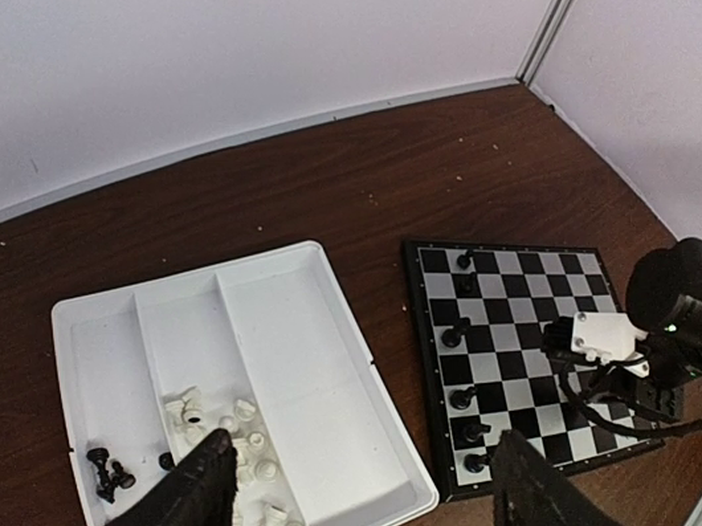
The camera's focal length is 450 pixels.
### Please say if the white divided tray located at (260, 329) is on the left or right of the tool. Return JSON.
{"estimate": "left"}

### How far off is the black chessman located at (451, 337) from whoever took this picture in centimetres? Return JSON.
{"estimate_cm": 42.2}

### The board located at (525, 286), left or right of the fingertips, and how much in centimetres? Return JSON. Positive means left.
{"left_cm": -18.4}

### For the black chessman located at (451, 337), what's the left/right correction for the gripper in centimetres? Return JSON. Use signs: + is left.
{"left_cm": -8.4}

### How far ahead, along the approach direction, is the white divided tray located at (260, 329) from the gripper fingers in centimetres? Return JSON.
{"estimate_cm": 26.8}

